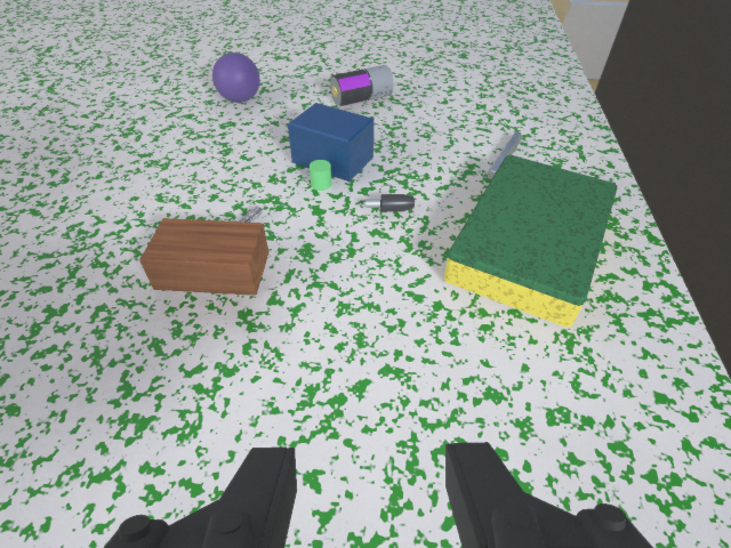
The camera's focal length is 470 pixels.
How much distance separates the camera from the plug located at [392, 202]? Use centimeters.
30.6cm from the camera.
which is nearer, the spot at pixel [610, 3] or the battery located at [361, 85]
The battery located at [361, 85] is closer to the camera.
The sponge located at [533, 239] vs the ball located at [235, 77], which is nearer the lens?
It looks like the sponge is nearer.
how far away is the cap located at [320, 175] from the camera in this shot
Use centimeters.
It's about 32.0cm away.
